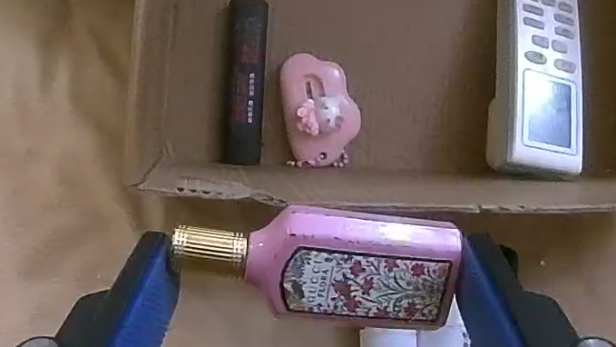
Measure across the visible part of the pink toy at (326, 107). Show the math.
Real size ≈ 3.4 cm
Edges: (284, 115), (356, 102)
Apparent size = √((356 − 284)² + (115 − 102)²) = 73 px
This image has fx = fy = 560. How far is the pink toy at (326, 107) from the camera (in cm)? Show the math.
Depth = focal length × real size / apparent size = 560 × 3.4 / 73 = 26.1 cm
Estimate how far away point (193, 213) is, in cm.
24.0
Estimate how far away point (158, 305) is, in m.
0.098
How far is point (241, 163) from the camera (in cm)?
25.6
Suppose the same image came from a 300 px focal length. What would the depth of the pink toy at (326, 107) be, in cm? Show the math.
Depth = focal length × real size / apparent size = 300 × 3.4 / 73 = 14.0 cm
